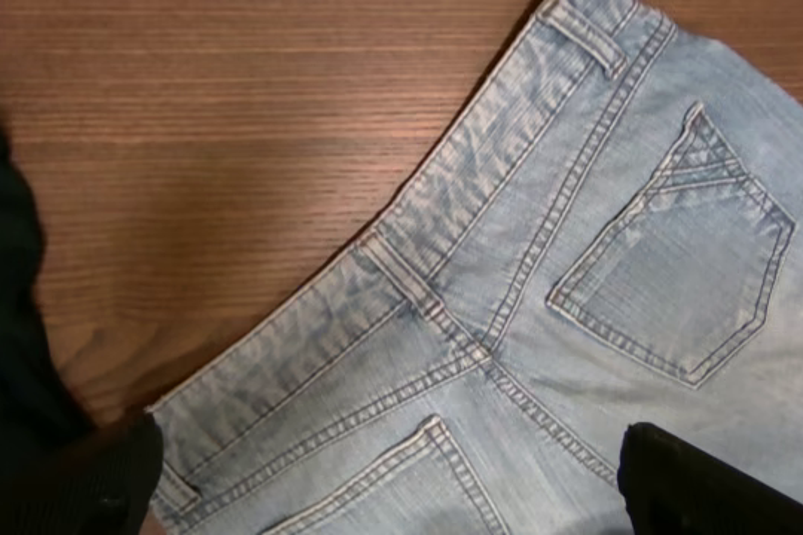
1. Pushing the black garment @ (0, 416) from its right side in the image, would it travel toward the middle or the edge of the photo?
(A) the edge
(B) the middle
A
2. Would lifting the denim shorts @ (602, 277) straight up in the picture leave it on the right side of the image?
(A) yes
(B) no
A
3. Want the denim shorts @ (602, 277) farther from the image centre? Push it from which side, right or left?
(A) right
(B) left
B
